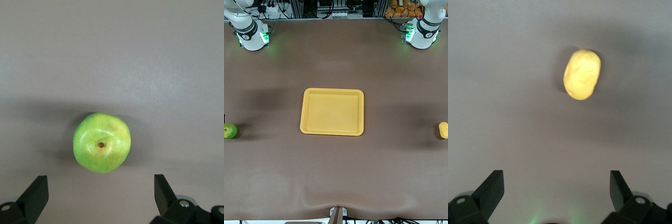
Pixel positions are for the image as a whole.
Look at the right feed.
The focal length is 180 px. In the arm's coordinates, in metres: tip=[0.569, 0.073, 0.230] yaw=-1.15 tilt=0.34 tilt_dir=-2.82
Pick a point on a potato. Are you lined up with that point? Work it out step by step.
Potato: pixel (582, 74)
Spot straight below the gripper: (566, 99)
Offset right in the image ~ 0.028 m
Offset up in the image ~ 0.063 m
Image right, in the arm's axes = (cos(yaw), sin(yaw)) = (cos(-1.15), sin(-1.15)) = (0.408, -0.913)
Image up, in the arm's axes = (-sin(yaw), cos(yaw)) = (0.913, 0.408)
Move = offset right * image right + offset up * image up = 0.028 * (0.408, -0.913) + 0.063 * (0.913, 0.408) = (0.069, 0.000) m
Goal = tip + move = (0.569, 0.073) + (0.069, 0.000) = (0.638, 0.073) m
Distance to move = sqrt(0.069**2 + 0.000**2) = 0.069 m
Lined up (within 0.02 m)? 0.069 >= 0.02, so no
